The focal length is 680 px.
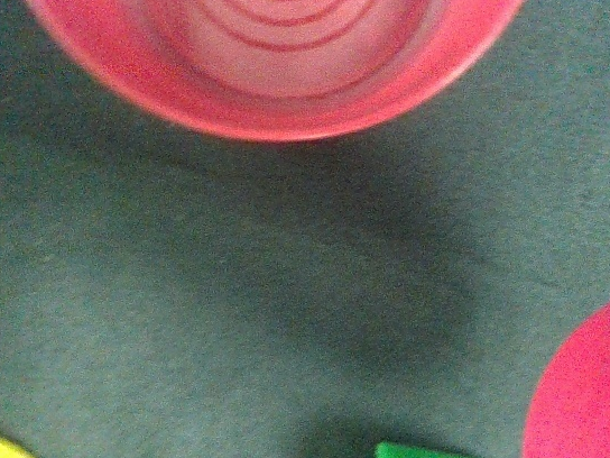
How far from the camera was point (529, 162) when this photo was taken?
0.626ft

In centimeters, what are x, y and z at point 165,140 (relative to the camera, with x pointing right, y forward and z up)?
(-3.9, 19.3, 2.5)

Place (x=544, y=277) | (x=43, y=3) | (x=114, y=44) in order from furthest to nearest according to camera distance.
1. (x=544, y=277)
2. (x=114, y=44)
3. (x=43, y=3)

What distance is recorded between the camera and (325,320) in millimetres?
191

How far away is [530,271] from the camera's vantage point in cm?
19.0

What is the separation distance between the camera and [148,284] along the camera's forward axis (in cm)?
19.3

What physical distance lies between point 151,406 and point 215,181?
2.60 inches

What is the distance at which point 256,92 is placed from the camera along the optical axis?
0.19 meters

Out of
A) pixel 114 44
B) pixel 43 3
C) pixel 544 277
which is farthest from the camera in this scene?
pixel 544 277

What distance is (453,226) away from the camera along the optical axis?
191 millimetres

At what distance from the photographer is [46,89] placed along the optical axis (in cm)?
19.4

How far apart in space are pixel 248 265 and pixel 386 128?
55mm

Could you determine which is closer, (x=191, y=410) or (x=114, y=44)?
(x=114, y=44)

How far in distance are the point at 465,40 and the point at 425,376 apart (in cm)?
9.1

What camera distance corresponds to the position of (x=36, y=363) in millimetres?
193

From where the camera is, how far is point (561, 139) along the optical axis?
0.19 m

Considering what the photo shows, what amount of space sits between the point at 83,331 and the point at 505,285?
4.69 inches

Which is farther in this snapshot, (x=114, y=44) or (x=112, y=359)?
(x=112, y=359)

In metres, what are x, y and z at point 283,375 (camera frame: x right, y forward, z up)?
(-0.006, 0.192, -0.041)

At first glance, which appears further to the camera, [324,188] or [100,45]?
[324,188]

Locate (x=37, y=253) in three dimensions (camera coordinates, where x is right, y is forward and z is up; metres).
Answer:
(-0.075, 0.194, -0.007)

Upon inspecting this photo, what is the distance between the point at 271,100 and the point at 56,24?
62 mm

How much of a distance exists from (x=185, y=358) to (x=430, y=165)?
88 millimetres
